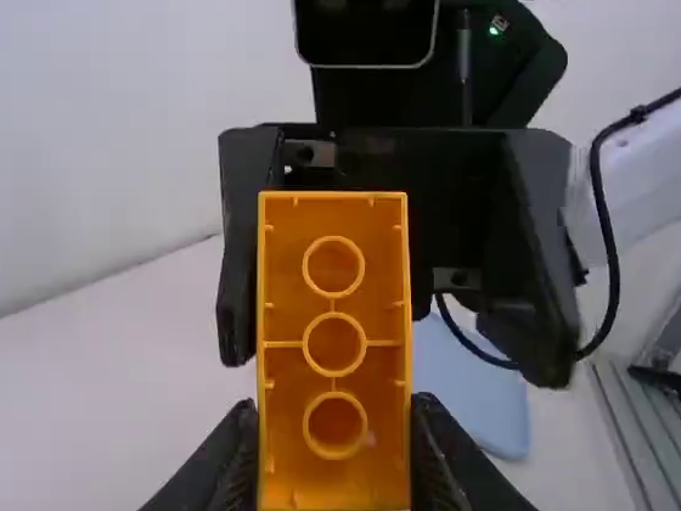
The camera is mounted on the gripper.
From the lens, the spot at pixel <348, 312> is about 10 cm away.
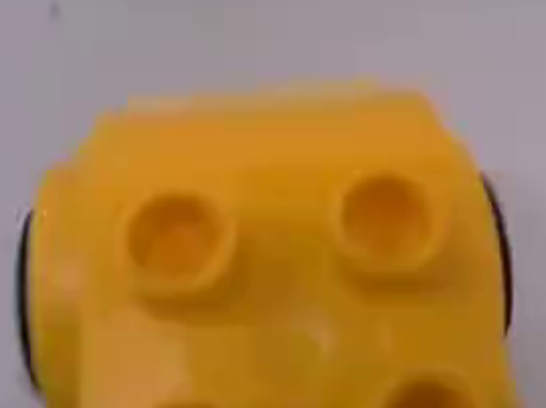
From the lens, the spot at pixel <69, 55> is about 15 cm away.
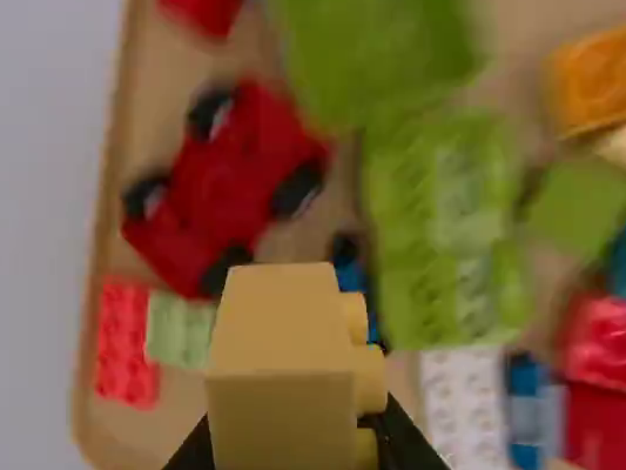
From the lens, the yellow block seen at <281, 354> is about 6 cm away.
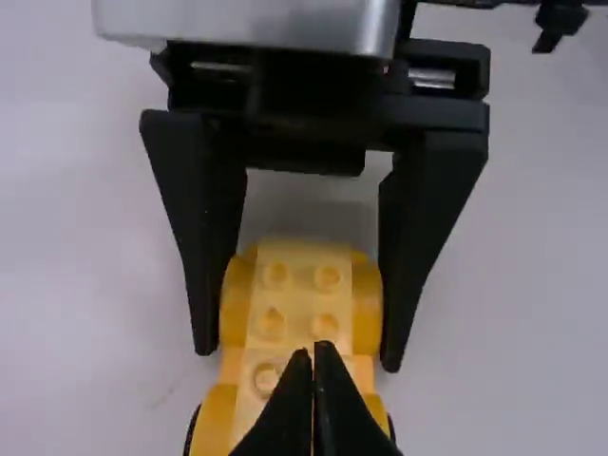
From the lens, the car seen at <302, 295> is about 12 cm away.
